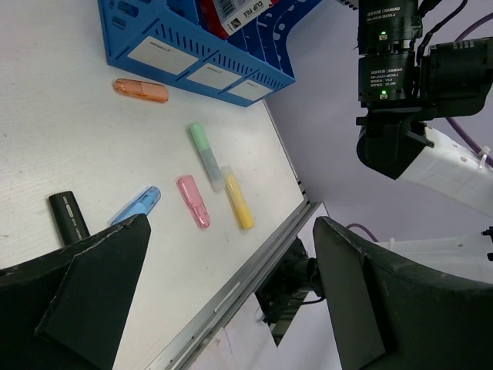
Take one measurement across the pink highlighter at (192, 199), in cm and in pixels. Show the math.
True size: about 8.6 cm
Endpoints: (182, 176), (205, 227)
Size in pixels = sqrt((205 - 182)^2 + (227 - 176)^2) = 56 px
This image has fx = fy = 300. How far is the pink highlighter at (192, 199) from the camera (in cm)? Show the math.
Distance from the camera = focal length * true size / size in pixels = 300 * 8.6 / 56 = 46.1 cm
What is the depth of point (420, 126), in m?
0.355
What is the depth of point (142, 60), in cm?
41.3
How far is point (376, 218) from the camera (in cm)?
77.3
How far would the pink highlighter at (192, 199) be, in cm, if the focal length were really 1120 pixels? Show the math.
Distance from the camera = focal length * true size / size in pixels = 1120 * 8.6 / 56 = 172.0 cm
